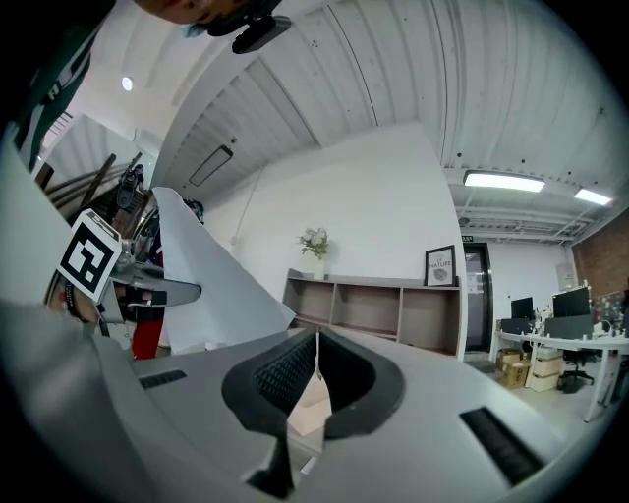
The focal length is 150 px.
1. What's the z-distance of the wooden shelf at pixel [374, 310] from the camera (inches)? Leave out the unit.
29.2
2. What's the z-distance of the spot at pixel [252, 210] from the camera (inches)? Leave out the unit.
66.5
3. What's the z-distance of the spot at pixel [270, 345] from the camera (inches)? Leave out the unit.
3.0
4. What's the z-distance of the spot at pixel [290, 278] from the camera (inches)? Leave out the unit.
35.6
5. What's the z-distance of the spot at pixel [398, 273] from the camera (inches)? Leave out the unit.
29.9
6. What's the z-distance of the spot at pixel [369, 139] from the camera (inches)? Leave out the unit.
49.9
7. How far away does the spot at pixel [190, 185] sit from the point where this was shot (inches)? Leave out the unit.
98.0
8. Give me the direct distance from the spot at pixel [369, 139] to the wooden shelf at pixel [374, 310]. Answer in inches. Leave out the unit.
62.4
